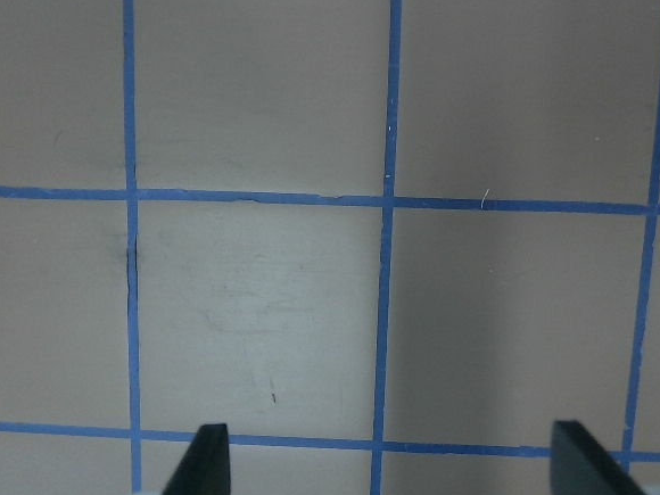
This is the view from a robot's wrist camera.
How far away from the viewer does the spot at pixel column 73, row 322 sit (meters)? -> It's 0.521 meters away.
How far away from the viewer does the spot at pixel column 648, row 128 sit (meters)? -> It's 0.460 meters away.
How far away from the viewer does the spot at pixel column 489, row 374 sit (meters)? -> It's 0.499 meters away.
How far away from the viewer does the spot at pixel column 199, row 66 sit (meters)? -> It's 0.481 meters away.
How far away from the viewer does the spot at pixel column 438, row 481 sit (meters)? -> It's 0.516 meters away.
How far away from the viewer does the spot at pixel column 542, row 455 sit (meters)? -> It's 0.505 meters away.
